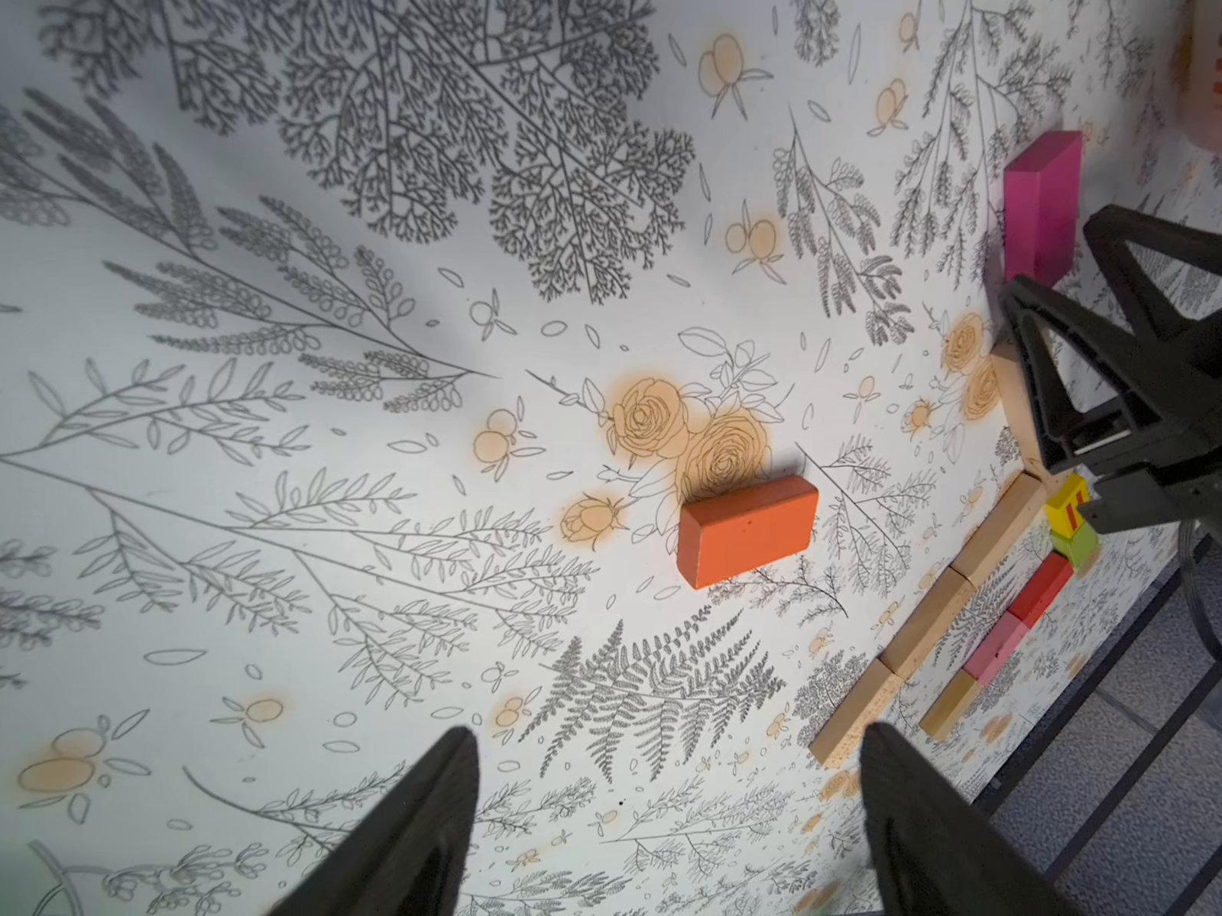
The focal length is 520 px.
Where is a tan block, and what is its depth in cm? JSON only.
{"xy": [876, 685], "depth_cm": 33.8}
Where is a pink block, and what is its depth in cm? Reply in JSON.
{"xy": [1003, 638], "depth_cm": 43.1}
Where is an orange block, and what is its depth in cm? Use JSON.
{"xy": [749, 526], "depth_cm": 20.2}
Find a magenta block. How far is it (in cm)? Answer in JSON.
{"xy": [1045, 173], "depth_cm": 20.4}
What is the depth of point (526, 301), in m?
0.14
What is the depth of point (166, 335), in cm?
10.7
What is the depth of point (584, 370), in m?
0.16
